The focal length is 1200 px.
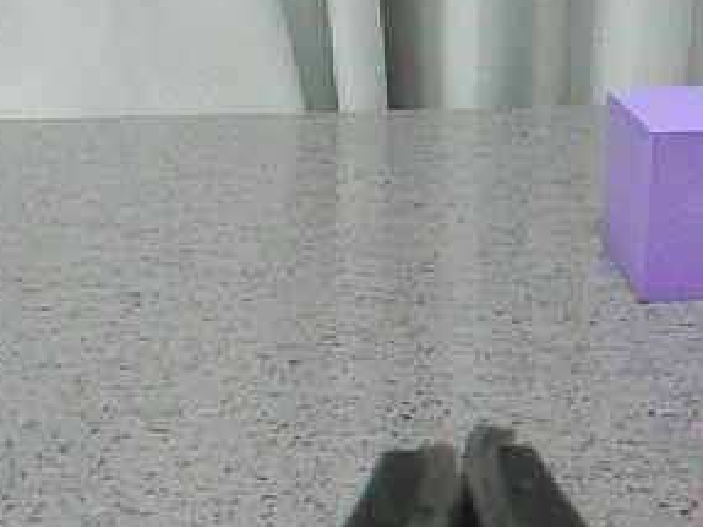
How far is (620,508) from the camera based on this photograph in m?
0.287

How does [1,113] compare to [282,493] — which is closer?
[282,493]

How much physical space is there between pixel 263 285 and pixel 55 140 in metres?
0.225

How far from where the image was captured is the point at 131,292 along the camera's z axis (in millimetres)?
426

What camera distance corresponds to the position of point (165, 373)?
366mm

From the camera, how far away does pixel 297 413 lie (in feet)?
1.113

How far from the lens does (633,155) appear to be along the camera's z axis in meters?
0.403

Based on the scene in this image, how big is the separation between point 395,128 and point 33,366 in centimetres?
28.7

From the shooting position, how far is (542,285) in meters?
0.418

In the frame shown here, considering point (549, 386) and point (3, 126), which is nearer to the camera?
point (549, 386)

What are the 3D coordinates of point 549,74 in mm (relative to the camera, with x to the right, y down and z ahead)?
(116, -110, 693)

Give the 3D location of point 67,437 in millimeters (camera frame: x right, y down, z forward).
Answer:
(-76, 47, 333)

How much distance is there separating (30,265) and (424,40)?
11.67 inches

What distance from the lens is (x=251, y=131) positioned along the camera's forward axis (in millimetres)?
619

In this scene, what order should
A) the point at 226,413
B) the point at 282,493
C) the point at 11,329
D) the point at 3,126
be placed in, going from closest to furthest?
the point at 282,493, the point at 226,413, the point at 11,329, the point at 3,126

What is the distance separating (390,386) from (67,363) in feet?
0.331

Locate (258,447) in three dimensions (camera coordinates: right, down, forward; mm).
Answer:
(-24, 49, 322)

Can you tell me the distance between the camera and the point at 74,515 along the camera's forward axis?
0.973 ft

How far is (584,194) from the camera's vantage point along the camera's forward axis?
0.507m

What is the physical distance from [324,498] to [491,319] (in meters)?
0.114

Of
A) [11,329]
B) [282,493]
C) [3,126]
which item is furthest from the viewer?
[3,126]

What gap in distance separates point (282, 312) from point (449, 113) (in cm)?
26.5
